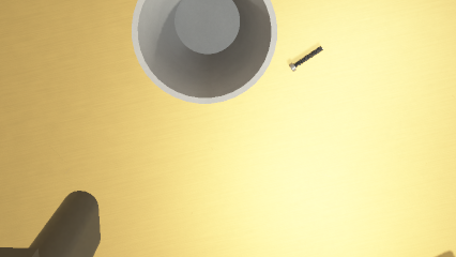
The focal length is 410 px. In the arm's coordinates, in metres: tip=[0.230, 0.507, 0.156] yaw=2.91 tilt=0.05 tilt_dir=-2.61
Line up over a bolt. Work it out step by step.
Bolt: pixel (305, 59)
Where the gripper would land: (235, 67)
Offset right in the picture ≈ 0.048 m
Offset up in the picture ≈ 0.007 m
Picture right, in the arm's axes = (cos(yaw), sin(yaw)) = (cos(2.91), sin(2.91)) = (-0.973, 0.230)
Picture up, in the arm's axes = (-sin(yaw), cos(yaw)) = (-0.230, -0.973)
Move = offset right · picture right + offset up · picture up = 0.048 · (-0.973, 0.230) + 0.007 · (-0.230, -0.973) = (-0.048, 0.004) m
Goal = tip + move = (0.230, 0.507) + (-0.048, 0.004) = (0.182, 0.511) m
Length of the move = √((-0.048)² + 0.004²) = 0.048 m
Already lined up (within 0.02 m)? 0.048 ≥ 0.02, so no
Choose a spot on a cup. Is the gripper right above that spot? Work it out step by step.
Cup: pixel (204, 30)
Where the gripper would land: (235, 67)
Offset right in the picture ≈ -0.021 m
Offset up in the picture ≈ 0.026 m
Picture right, in the arm's axes = (cos(yaw), sin(yaw)) = (cos(2.91), sin(2.91)) = (-0.973, 0.230)
Picture up, in the arm's axes = (-sin(yaw), cos(yaw)) = (-0.230, -0.973)
Move = offset right · picture right + offset up · picture up = -0.021 · (-0.973, 0.230) + 0.026 · (-0.230, -0.973) = (0.014, -0.030) m
Goal = tip + move = (0.230, 0.507) + (0.014, -0.030) = (0.244, 0.477) m
Length of the move = √(0.014² + (-0.030)²) = 0.033 m
Lined up (within 0.02 m)? 0.033 ≥ 0.02, so no
